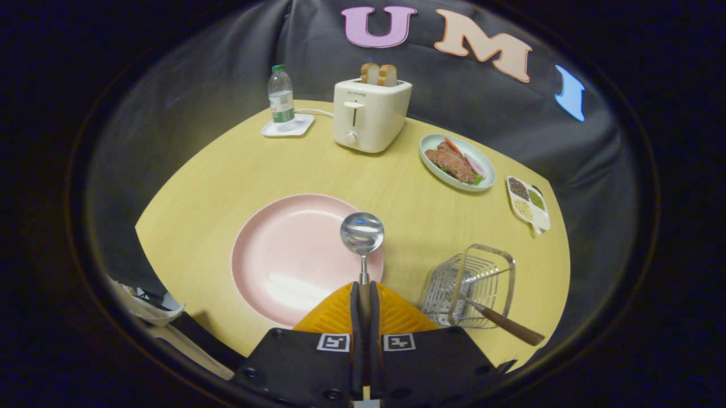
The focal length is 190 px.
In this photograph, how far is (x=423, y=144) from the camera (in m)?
0.411

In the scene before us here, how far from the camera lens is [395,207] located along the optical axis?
12.48 inches

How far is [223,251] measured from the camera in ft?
0.779

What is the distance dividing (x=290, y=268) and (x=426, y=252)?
20.4cm

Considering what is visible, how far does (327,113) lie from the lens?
19.53 inches

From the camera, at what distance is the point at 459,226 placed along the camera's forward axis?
11.95 inches

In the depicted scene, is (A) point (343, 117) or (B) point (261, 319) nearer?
(B) point (261, 319)

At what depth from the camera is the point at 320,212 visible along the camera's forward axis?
0.286 m

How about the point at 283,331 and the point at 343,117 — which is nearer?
the point at 283,331

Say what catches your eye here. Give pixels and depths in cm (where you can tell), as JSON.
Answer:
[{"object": "wire cutlery holder", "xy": [471, 283]}, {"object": "fork", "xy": [502, 322]}, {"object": "white toaster", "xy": [368, 116], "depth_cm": 30.3}, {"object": "metal spoon", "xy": [361, 233]}, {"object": "divided condiment dish", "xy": [527, 204]}, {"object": "water bottle", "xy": [281, 96]}]

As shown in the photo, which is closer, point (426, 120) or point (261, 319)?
point (261, 319)

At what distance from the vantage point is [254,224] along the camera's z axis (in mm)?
244

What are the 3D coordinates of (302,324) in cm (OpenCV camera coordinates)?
(-3.5, 7.1, 7.8)

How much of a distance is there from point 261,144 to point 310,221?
12.51 inches

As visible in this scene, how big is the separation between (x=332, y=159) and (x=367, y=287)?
322 millimetres

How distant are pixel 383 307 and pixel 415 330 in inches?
1.18

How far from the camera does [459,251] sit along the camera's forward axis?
275 mm

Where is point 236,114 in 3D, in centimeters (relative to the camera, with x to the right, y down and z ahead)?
(-62.2, -53.0, 60.0)
